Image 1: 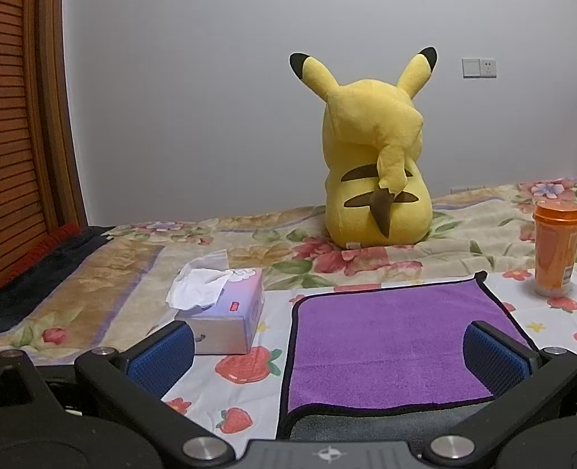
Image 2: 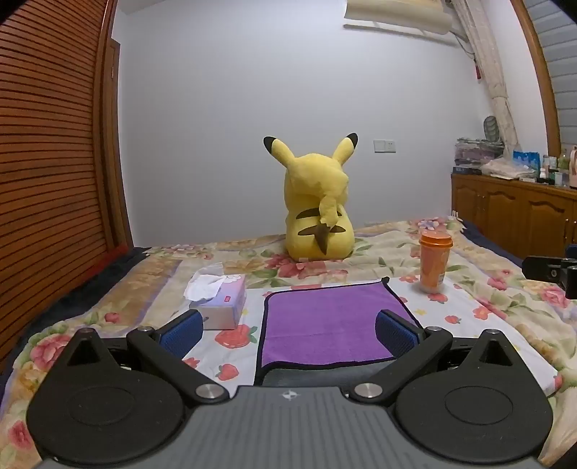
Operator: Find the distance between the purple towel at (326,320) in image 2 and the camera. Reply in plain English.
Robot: Roughly 49.5 cm.
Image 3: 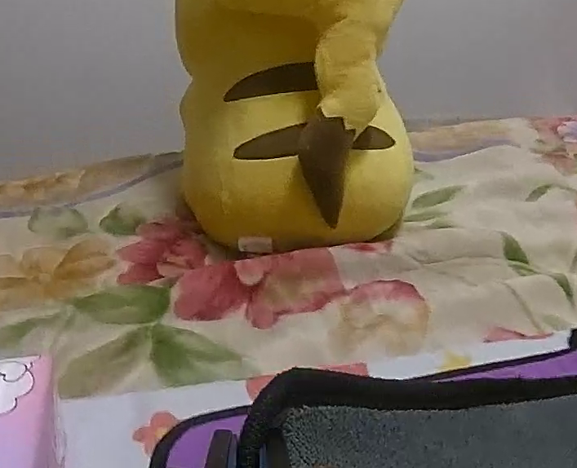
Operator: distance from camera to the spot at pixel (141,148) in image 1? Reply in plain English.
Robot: 185.7 cm or so.
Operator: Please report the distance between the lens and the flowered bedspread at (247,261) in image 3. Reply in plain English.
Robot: I'd say 52.6 cm.
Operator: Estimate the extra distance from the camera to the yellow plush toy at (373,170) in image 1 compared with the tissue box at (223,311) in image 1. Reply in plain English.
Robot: Around 33.7 cm, I think.
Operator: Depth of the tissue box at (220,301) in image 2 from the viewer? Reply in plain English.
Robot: Somewhere near 48.7 cm.
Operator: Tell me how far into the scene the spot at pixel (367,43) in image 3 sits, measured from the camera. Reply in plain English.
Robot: About 50.3 cm from the camera.
